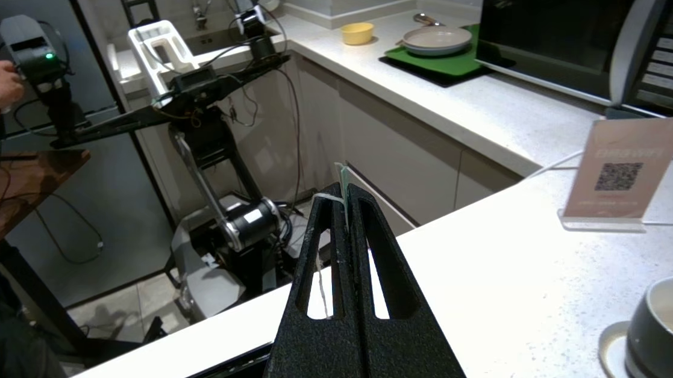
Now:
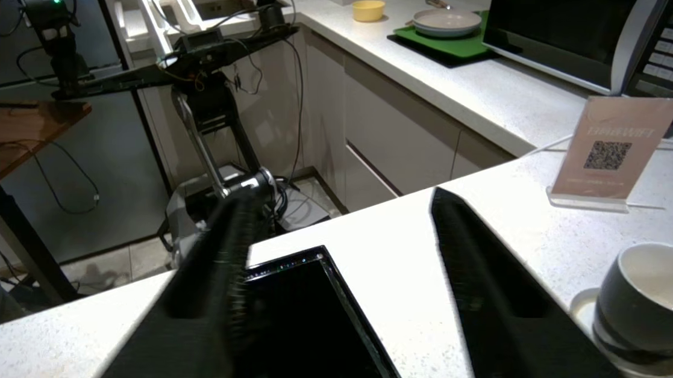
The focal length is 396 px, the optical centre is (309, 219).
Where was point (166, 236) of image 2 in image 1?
[173, 271]
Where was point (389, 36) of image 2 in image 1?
[380, 58]
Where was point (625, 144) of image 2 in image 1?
[636, 164]
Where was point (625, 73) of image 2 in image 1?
[624, 83]
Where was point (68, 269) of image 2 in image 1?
[77, 313]
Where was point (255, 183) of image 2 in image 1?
[258, 214]
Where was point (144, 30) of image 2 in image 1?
[138, 70]
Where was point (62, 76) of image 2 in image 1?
[59, 125]
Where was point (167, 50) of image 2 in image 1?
[162, 91]
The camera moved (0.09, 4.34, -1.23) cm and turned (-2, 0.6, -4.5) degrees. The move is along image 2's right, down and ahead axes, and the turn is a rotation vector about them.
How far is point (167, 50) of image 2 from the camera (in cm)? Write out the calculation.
Same point in image 1: (162, 91)
Lens distortion: small
With the camera's turn undone = (162, 91) rotated by (2, -0.6, 4.5) degrees = (167, 63)
Parallax in y = 63 − 50 = 13 px
Pixels from centre = 63 − 219 = -156 px
Depth = (focal length × move down − pixels from centre × move ahead) ÷ parallax = (396 × 4.34 − (-156) × (-1.23)) ÷ 13 = (1718.64 − 191.88) ÷ 13 = 1526.76 ÷ 13 = 117.4 cm
